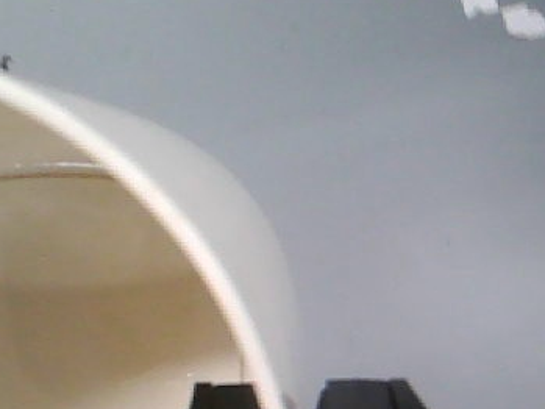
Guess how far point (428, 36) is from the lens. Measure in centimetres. 113.1
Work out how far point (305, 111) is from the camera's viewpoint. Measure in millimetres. 1113
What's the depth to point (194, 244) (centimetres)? 9.6
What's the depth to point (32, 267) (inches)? 7.1
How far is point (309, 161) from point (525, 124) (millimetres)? 375
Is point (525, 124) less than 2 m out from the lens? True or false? true
